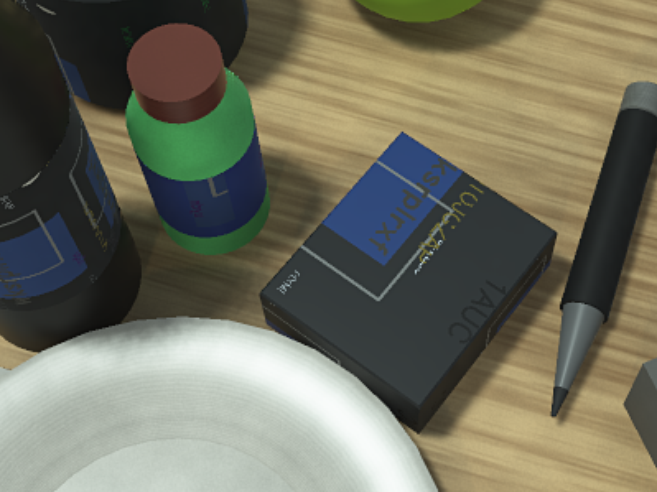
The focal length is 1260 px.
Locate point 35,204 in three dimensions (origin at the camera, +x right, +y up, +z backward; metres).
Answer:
(-0.086, 0.012, -0.378)

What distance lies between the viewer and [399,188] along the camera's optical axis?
1.499ft

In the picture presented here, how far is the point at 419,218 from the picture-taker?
1.480ft

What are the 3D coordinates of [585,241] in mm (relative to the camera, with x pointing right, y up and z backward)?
(94, 2, -460)

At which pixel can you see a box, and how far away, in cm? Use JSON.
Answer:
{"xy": [409, 278], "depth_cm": 44.1}

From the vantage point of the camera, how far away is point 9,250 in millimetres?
392

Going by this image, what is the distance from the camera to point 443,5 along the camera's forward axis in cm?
48.6

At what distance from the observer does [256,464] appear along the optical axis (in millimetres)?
441

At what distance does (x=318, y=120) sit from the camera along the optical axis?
506mm

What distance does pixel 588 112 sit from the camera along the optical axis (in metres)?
0.501

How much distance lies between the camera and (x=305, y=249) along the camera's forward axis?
1.470 ft
